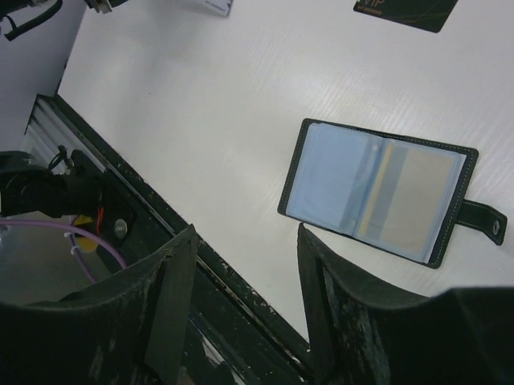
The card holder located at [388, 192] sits 0.178 m from the gripper's fingertips.
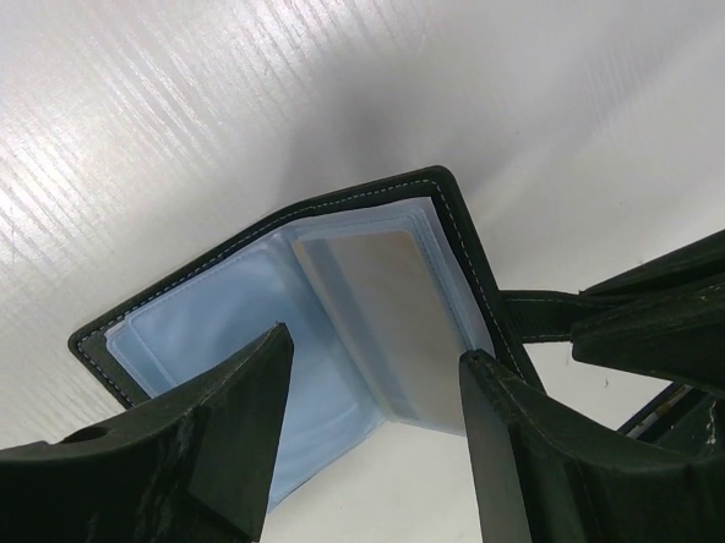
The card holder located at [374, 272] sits 0.027 m from the gripper's fingertips.
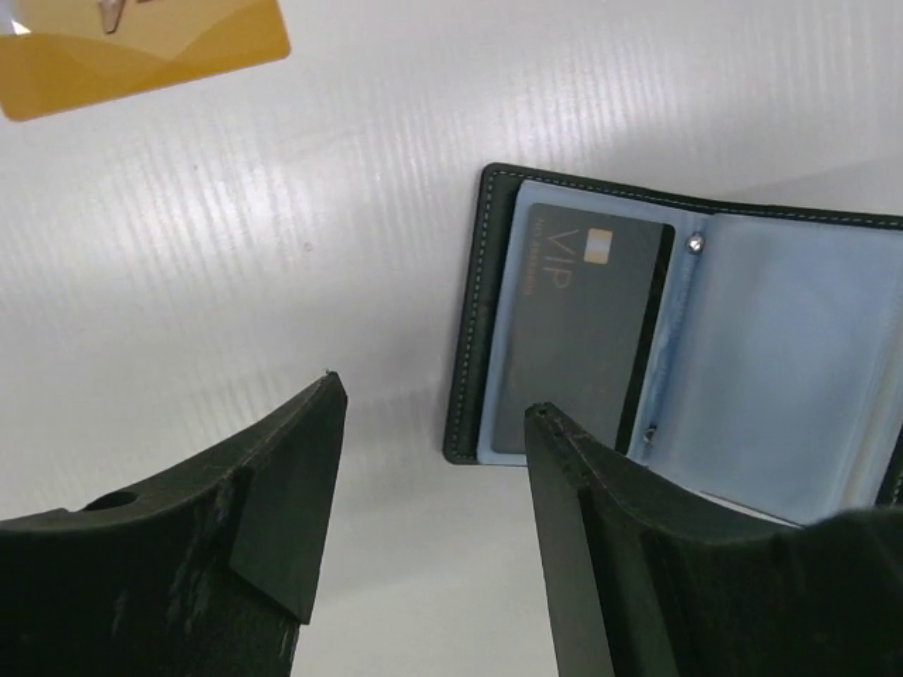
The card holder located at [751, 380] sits 0.110 m from the gripper's fingertips.
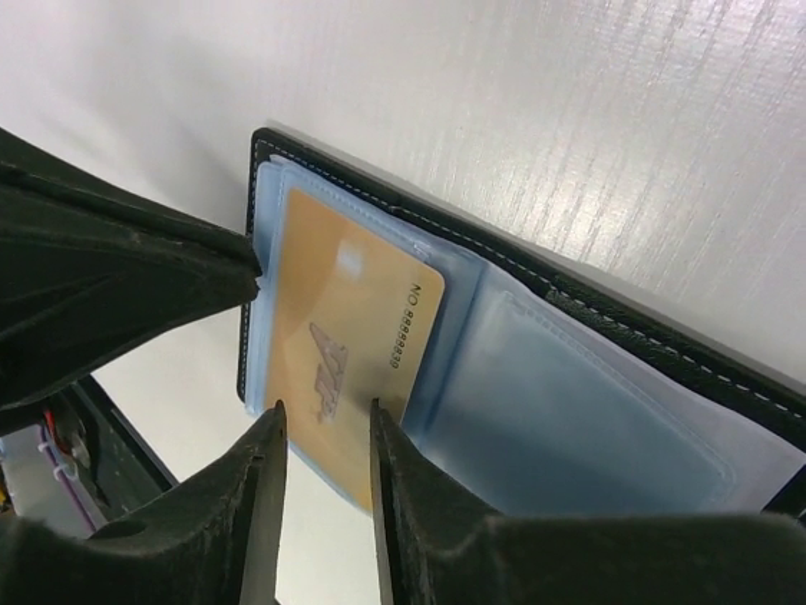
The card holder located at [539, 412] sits 0.055 m from the gripper's fingertips.
